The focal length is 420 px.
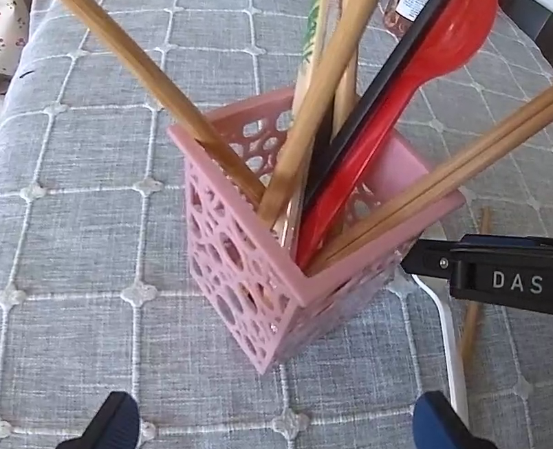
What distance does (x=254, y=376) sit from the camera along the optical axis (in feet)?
0.631

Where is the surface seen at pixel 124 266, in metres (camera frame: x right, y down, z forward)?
(-0.080, 0.020, 0.213)

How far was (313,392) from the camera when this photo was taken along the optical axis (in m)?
0.192

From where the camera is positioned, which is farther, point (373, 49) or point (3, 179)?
point (373, 49)

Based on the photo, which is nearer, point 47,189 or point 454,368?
point 454,368

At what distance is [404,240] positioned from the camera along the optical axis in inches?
5.03

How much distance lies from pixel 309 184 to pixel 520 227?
0.208 m

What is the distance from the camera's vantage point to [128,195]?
23.8 cm

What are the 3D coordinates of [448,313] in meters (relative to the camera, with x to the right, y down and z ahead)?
(0.100, 0.049, 0.228)

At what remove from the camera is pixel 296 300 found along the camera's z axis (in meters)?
0.111

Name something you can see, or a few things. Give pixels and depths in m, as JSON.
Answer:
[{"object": "red spoon", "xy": [438, 40], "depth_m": 0.123}, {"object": "pink perforated holder", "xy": [286, 267], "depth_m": 0.113}, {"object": "grey tablecloth", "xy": [128, 240], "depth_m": 0.221}]

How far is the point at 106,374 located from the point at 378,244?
5.51 inches

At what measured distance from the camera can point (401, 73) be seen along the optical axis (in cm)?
13.2

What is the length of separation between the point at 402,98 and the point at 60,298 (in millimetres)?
183

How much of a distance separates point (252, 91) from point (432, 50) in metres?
0.193

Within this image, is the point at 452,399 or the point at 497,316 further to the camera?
the point at 497,316

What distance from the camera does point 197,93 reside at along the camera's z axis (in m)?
0.292

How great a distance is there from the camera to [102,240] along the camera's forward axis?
21.9 centimetres
